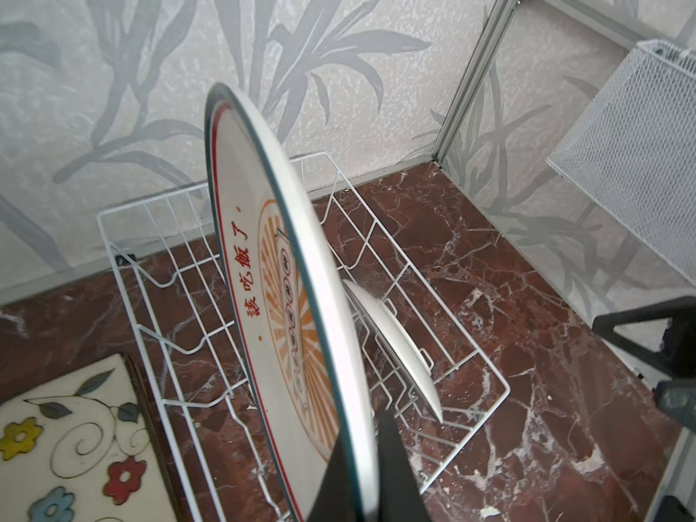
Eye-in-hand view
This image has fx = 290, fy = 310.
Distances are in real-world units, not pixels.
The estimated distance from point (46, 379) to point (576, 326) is 845 mm.
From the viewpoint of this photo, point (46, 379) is 388 mm away.
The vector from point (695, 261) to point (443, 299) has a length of 374 mm.
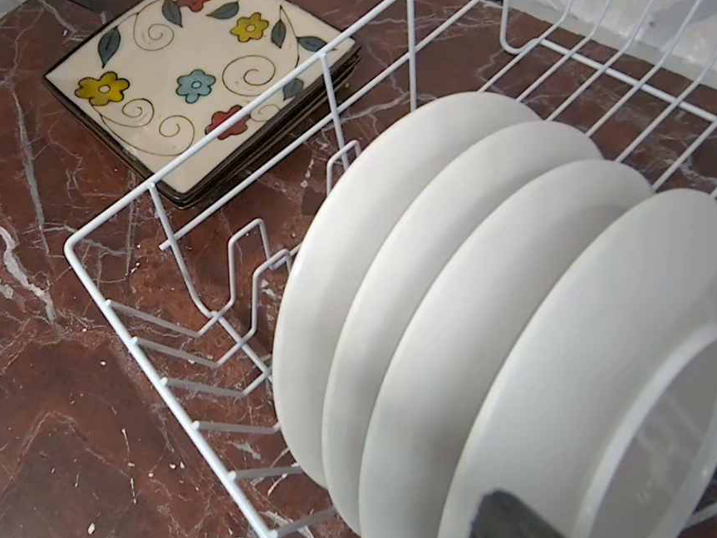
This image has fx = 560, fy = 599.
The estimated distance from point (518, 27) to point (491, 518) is 517 mm.
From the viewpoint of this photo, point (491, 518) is 103 mm away.
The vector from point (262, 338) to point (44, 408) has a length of 158 mm.
